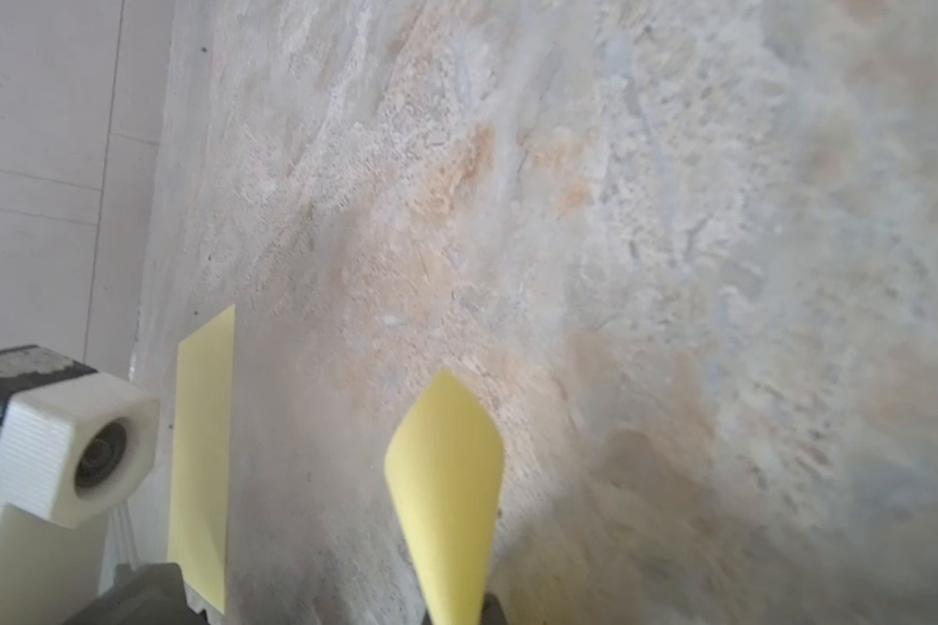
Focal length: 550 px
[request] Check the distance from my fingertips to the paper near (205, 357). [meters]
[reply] 0.293 m
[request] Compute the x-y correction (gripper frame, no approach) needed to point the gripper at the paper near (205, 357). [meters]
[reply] left 0.161 m / down 0.090 m
